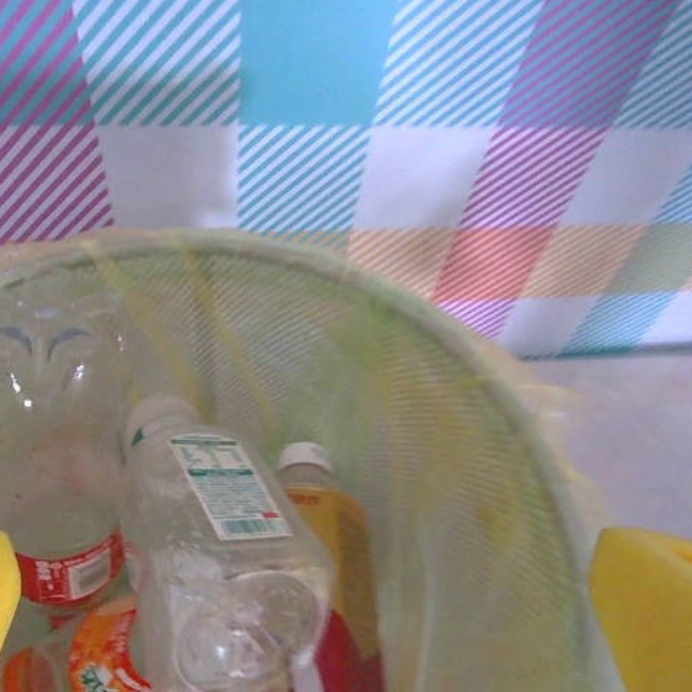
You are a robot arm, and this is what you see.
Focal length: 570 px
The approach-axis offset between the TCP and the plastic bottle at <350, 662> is 72 mm.
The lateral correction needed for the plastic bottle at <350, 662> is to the right.
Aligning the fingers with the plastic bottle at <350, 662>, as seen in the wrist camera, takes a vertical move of 129 mm down.
